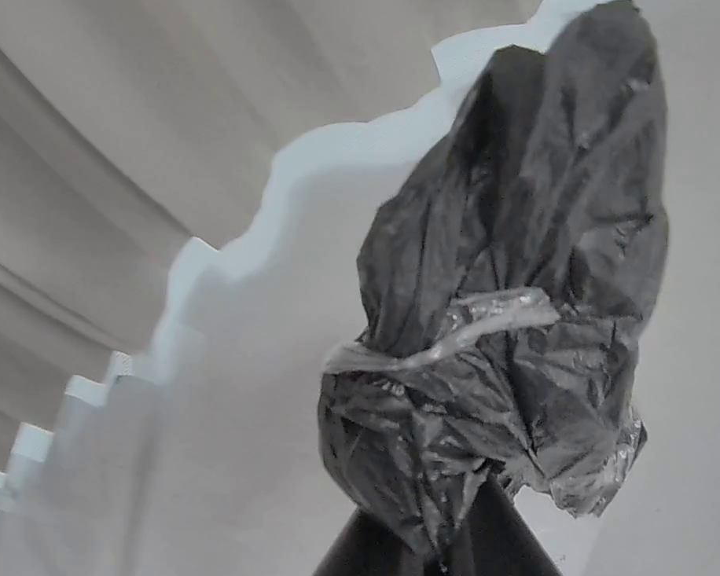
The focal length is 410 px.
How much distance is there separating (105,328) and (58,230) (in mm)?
110

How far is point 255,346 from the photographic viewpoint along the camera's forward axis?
398mm

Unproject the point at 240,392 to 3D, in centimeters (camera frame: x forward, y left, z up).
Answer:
(37.9, 11.3, -9.8)

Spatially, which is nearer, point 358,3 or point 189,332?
point 358,3

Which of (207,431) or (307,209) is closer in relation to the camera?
(207,431)

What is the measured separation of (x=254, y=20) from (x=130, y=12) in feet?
0.40

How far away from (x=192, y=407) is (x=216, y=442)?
0.06 m

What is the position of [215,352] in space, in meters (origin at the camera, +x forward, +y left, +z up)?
(0.425, 0.152, -0.069)

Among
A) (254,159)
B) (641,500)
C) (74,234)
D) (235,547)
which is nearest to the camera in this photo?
(641,500)

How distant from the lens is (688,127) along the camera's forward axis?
261mm

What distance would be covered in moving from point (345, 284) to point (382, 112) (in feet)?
0.63

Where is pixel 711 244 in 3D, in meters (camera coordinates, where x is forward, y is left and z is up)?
(0.215, -0.241, 0.024)

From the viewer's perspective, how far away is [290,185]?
0.51 meters

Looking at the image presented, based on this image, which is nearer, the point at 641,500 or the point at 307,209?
the point at 641,500

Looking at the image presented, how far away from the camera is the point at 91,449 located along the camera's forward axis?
18.19 inches

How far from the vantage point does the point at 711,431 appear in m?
0.17

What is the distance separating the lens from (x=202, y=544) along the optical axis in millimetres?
316

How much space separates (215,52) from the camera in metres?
0.38

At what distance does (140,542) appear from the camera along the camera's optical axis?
352mm

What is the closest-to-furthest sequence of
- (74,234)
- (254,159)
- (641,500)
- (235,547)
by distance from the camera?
(641,500) < (235,547) < (74,234) < (254,159)

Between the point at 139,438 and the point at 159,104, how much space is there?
34.5 cm

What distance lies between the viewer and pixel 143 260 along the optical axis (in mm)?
437

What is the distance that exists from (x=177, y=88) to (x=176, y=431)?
335mm
